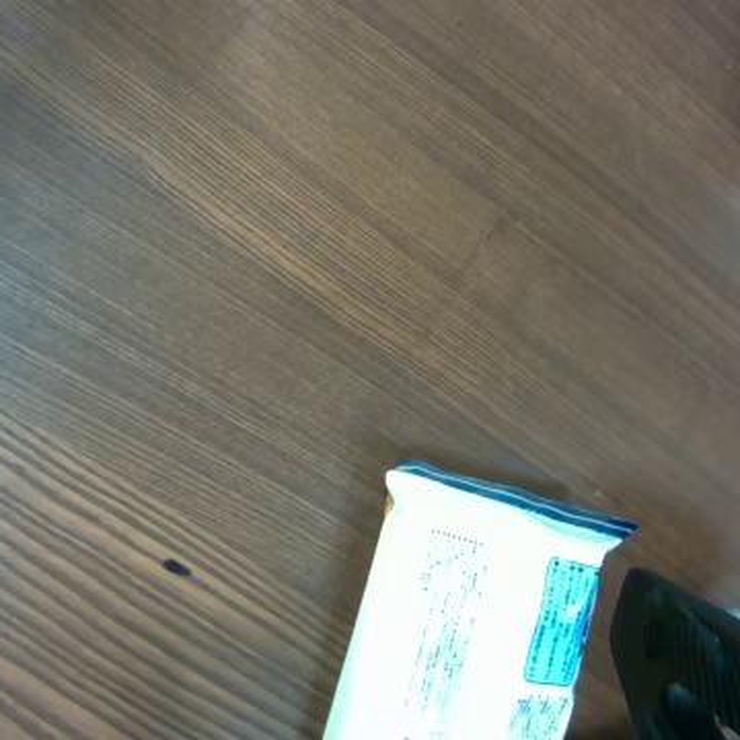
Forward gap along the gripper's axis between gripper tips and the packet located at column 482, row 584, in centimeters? Approximately 17.4 centimeters
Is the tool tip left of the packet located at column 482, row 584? Yes
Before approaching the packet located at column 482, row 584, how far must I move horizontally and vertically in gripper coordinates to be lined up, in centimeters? 9.9 centimeters right, then 16.2 centimeters down
